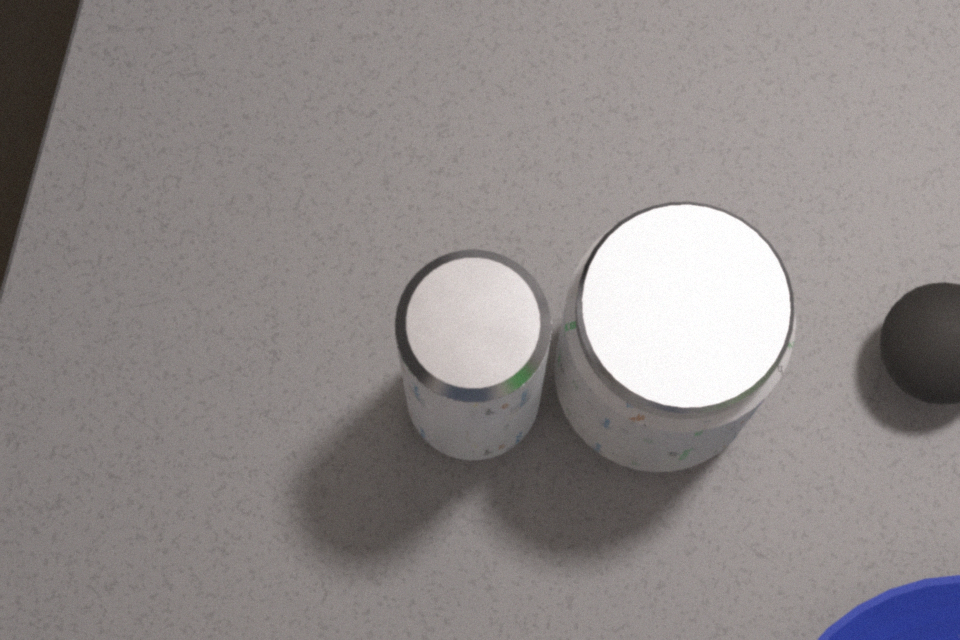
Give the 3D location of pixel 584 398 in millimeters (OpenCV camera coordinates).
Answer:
(38, 28, 729)

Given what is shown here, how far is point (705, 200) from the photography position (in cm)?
82.4

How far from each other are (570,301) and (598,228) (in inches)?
4.58

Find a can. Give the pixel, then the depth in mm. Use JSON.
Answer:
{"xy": [473, 352], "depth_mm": 673}

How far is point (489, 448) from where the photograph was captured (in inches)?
30.37

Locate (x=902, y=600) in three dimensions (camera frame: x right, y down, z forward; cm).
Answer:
(16.1, 10.7, 76.5)

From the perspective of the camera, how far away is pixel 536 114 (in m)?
0.832

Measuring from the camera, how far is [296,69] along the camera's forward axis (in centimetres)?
83.6

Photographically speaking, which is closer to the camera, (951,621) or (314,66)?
(951,621)

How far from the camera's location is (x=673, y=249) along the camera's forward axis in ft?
2.282

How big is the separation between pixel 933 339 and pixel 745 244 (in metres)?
0.110

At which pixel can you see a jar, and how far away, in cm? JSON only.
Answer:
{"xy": [673, 335], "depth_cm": 68.9}

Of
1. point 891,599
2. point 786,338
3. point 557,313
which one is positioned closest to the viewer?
point 786,338

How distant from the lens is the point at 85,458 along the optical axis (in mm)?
799

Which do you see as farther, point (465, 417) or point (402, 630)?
point (402, 630)

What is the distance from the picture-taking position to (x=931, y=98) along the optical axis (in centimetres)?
83.4

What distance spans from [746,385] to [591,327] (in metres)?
0.056

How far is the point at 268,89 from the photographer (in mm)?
834

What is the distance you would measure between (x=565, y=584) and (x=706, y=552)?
57 millimetres
